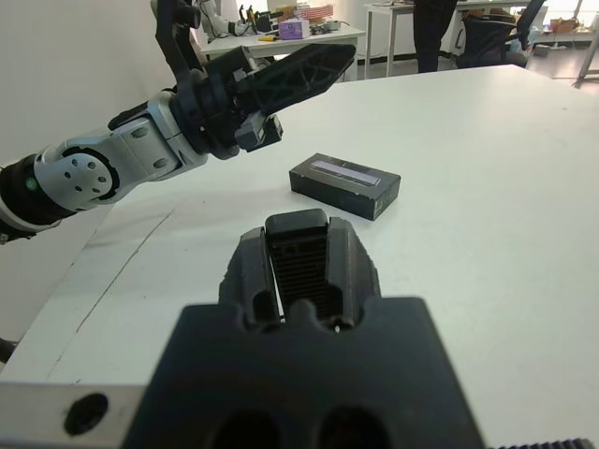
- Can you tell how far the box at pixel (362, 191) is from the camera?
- Approx. 27.1 cm.
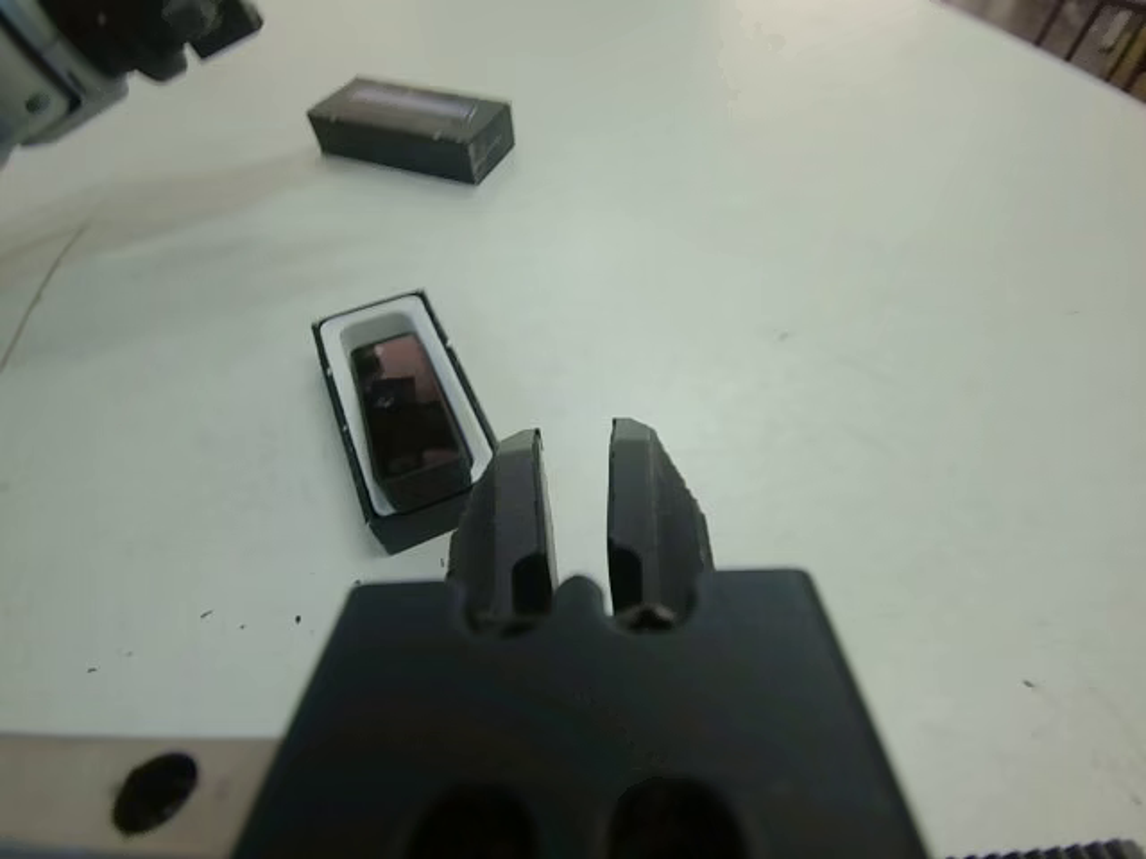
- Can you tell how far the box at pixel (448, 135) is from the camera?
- Approx. 29.6 cm.
